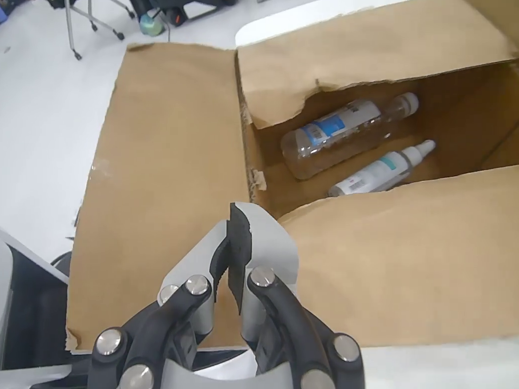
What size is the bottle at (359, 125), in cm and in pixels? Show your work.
Real size: about 18.8 cm
Edge pixels: (285, 161), (417, 98)
Size in the image = sqrt((417 - 285)^2 + (161 - 98)^2) = 146 px
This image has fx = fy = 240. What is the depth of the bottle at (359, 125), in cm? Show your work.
Depth = focal length * real size / size in the image = 240 * 18.8 / 146 = 30.9 cm
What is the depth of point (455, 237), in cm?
14.3
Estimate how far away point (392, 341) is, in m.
0.118
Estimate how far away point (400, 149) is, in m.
0.311
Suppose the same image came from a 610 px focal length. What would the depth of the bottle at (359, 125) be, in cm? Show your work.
Depth = focal length * real size / size in the image = 610 * 18.8 / 146 = 78.5 cm
